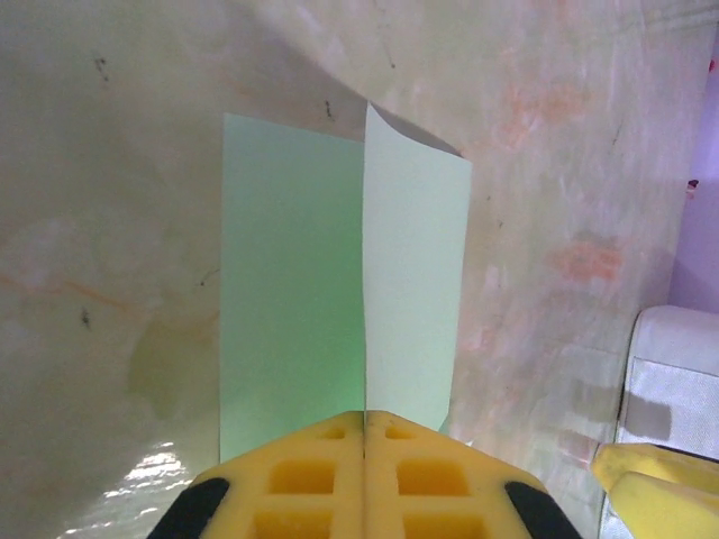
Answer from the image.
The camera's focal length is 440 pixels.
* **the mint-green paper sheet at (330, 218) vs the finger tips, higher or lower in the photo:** higher
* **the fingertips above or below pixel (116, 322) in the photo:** below
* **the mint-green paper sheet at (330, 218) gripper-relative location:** left by 9 millimetres, up by 27 millimetres, forward by 40 millimetres
